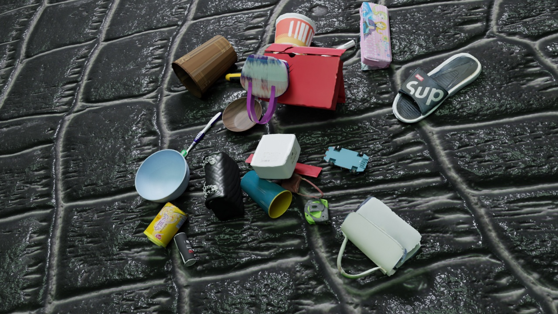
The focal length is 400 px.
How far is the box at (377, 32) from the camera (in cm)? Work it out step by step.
Edge pixels: (372, 2), (375, 69)
Physical span ≈ 19.5 cm
Span in pixels = √((375 − 372)² + (69 − 2)²) = 67 px
Distance = focal length × physical span ÷ span in pixels = 400 × 19.5 ÷ 67 = 116.4 cm
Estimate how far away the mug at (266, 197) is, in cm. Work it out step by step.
Edge pixels: (247, 172), (286, 210)
Physical span ≈ 13.5 cm
Span in pixels = √((286 − 247)² + (210 − 172)²) = 54 px
Distance = focal length × physical span ÷ span in pixels = 400 × 13.5 ÷ 54 = 100.0 cm
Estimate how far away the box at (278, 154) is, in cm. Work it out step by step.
Edge pixels: (252, 158), (298, 157)
Physical span ≈ 11.5 cm
Span in pixels = √((298 − 252)² + (158 − 157)²) = 46 px
Distance = focal length × physical span ÷ span in pixels = 400 × 11.5 ÷ 46 = 100.0 cm
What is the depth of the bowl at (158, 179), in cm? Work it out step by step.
Edge pixels: (135, 176), (189, 175)
Physical span ≈ 14.7 cm
Span in pixels = √((189 − 135)² + (176 − 175)²) = 54 px
Distance = focal length × physical span ÷ span in pixels = 400 × 14.7 ÷ 54 = 108.9 cm
